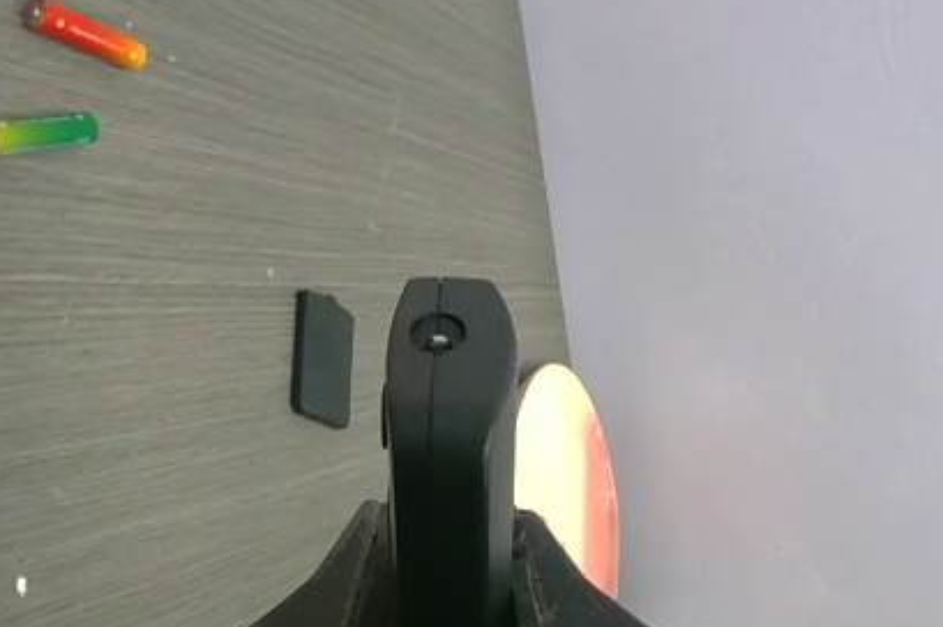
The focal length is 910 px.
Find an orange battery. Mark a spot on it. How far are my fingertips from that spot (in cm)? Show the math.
Where the fingertips would meet: at (452, 528), depth ~ 14.9 cm
Orange battery: at (47, 19), depth ~ 28.4 cm
Ahead = object depth - fingertip depth = 28.4 - 14.9 = 13.5 cm
Right of the fingertips ~ -13.2 cm
Down from the fingertips ~ -14.5 cm
Distance = sqrt(ahead**2 + right**2 + down**2) = sqrt(13.5**2 + (-13.2)**2 + (-14.5)**2) = 23.8 cm
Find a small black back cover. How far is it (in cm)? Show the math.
Position in the image: (323, 326)
Opposite edges: (319, 420), (325, 295)
Size in pixels = sqrt((325 - 319)**2 + (420 - 295)**2) = 125 px
Physical size ~ 5.8 cm
Distance from the camera = focal length * physical size / size in pixels = 910 * 5.8 / 125 = 42.2 cm
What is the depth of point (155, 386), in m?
0.32
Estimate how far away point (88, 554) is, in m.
0.28
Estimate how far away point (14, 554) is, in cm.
26.1
